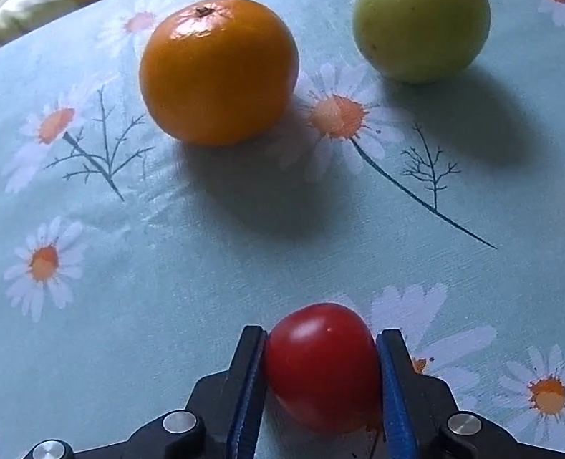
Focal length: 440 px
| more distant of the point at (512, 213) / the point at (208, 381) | The point at (512, 213). |
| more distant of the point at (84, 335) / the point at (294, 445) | The point at (84, 335). |
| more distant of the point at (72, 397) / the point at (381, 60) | The point at (381, 60). |
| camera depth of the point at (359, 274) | 0.139 m. |
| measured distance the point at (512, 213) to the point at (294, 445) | 0.107 m. |
